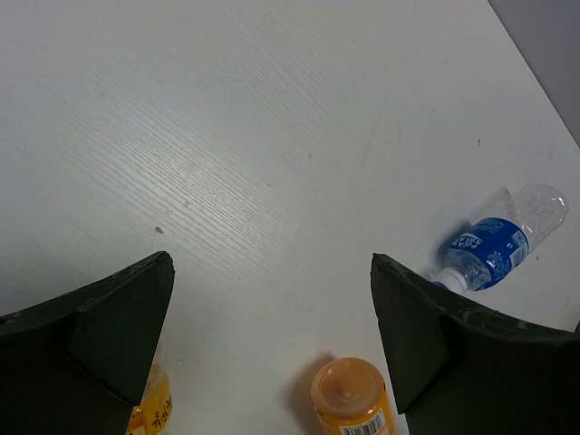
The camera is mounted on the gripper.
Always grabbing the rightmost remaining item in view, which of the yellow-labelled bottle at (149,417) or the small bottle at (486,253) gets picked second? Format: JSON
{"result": "the yellow-labelled bottle"}
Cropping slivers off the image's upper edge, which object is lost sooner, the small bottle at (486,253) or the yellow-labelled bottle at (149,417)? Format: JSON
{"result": "the small bottle"}
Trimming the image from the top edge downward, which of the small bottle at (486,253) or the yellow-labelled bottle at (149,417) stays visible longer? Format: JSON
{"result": "the yellow-labelled bottle"}
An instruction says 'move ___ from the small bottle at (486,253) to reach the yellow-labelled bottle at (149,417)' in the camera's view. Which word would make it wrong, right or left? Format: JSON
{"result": "right"}
